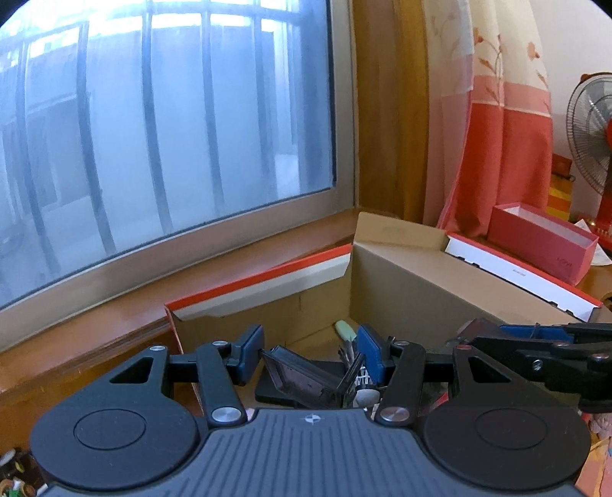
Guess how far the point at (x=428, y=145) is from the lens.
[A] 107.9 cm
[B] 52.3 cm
B
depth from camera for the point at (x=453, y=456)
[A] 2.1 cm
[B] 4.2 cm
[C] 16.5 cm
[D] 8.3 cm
B
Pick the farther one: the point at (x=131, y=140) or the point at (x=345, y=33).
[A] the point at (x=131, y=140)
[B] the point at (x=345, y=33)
B
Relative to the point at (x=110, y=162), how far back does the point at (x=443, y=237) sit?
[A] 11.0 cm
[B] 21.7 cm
B
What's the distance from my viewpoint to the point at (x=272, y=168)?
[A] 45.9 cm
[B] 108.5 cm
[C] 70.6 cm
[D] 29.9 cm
A
